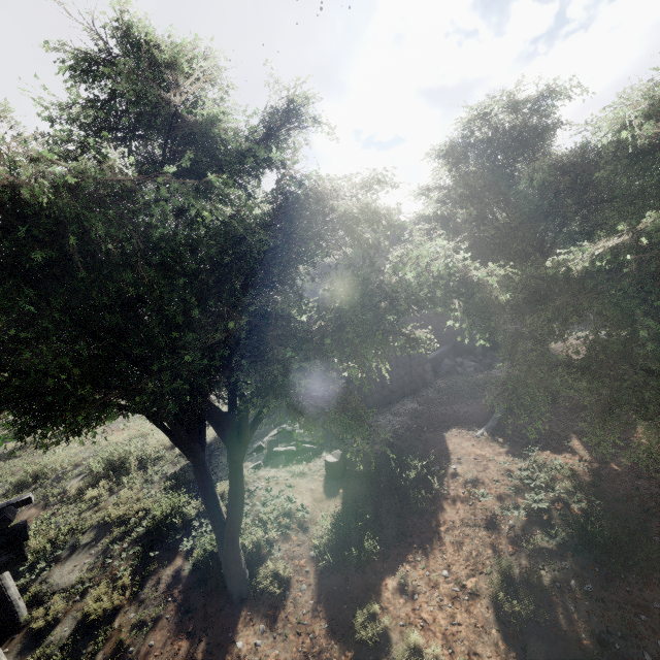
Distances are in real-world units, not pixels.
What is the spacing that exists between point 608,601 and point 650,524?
167 centimetres

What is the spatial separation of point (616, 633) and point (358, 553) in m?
3.84

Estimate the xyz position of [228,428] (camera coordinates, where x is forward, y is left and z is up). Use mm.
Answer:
(5637, 1735, -1682)

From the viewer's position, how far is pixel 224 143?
4.68 m

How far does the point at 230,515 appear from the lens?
19.6 feet

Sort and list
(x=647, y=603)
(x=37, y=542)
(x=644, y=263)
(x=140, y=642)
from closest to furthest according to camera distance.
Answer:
(x=644, y=263)
(x=647, y=603)
(x=140, y=642)
(x=37, y=542)

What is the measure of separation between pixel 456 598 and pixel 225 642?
3952 mm

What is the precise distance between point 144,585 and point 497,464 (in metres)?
8.15

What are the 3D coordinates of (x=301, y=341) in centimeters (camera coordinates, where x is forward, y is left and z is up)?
(432, 37, -16)

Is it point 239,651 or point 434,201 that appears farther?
point 434,201

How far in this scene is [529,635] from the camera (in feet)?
16.0

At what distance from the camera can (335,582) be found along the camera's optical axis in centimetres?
610

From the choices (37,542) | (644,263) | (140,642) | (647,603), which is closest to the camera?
(644,263)

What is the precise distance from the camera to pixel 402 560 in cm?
638

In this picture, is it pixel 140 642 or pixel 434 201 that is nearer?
pixel 140 642

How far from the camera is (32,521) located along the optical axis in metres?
9.69

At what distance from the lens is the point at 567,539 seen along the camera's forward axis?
5.97m

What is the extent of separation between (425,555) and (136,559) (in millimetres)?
6201

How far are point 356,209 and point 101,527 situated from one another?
33.2 ft

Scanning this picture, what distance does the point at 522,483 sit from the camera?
7.25 m

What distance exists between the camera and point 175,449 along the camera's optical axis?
12164 millimetres

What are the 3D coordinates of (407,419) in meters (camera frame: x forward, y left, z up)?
(10.89, -2.57, -2.94)

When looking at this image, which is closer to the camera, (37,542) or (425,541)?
(425,541)
